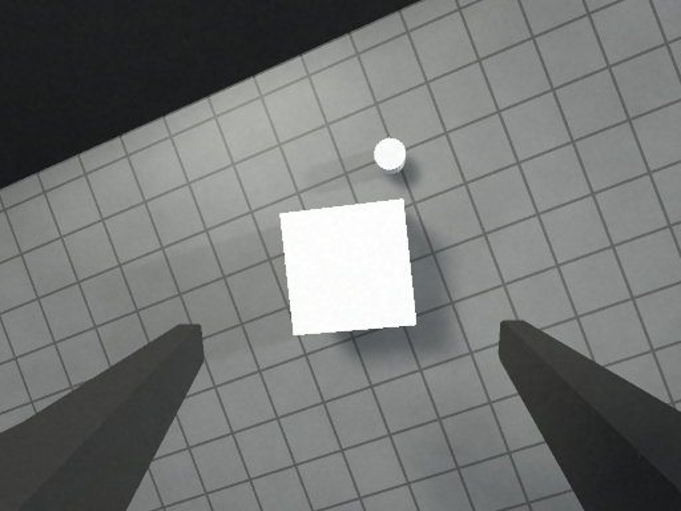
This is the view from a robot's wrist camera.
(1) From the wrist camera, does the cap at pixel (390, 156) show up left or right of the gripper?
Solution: Right
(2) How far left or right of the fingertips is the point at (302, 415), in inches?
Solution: Left by 1.0 in
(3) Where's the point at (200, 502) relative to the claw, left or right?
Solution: Left
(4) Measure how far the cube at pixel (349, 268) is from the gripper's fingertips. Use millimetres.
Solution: 100 mm
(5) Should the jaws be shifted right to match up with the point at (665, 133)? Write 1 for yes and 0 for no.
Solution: 1
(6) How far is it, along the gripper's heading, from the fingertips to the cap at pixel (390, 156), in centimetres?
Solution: 14.5 cm
